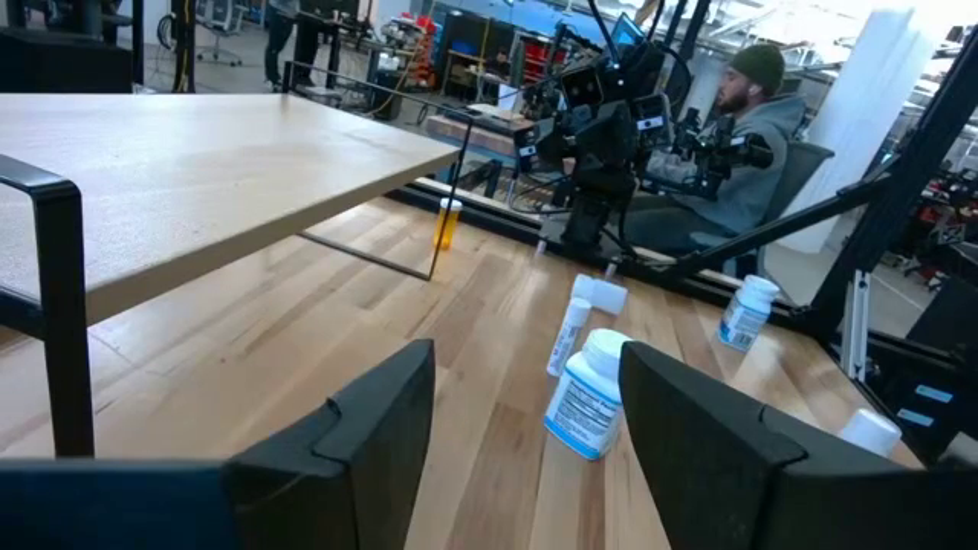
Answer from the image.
<question>Does the white bottle at pixel (582,419) lie within 100 mm of the gripper's fingertips in a direct line? Answer in JSON.</question>
<answer>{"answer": false}</answer>
<question>Do your fingertips sit left of the white cap at pixel (605,341)? Answer in JSON.</question>
<answer>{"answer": true}</answer>
<question>Is advancing the gripper 140 mm too little to take its fingertips up to the white cap at pixel (605,341)? Answer in JSON.</question>
<answer>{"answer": true}</answer>
